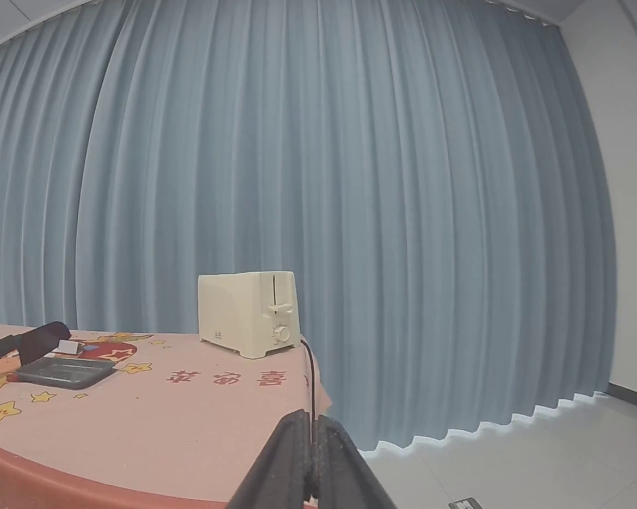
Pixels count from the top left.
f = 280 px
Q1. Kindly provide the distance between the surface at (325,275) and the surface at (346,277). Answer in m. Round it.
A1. 0.1m

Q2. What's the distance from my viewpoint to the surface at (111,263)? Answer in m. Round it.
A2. 1.1m

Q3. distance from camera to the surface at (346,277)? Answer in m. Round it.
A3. 1.2m

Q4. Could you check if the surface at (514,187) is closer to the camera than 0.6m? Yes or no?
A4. no

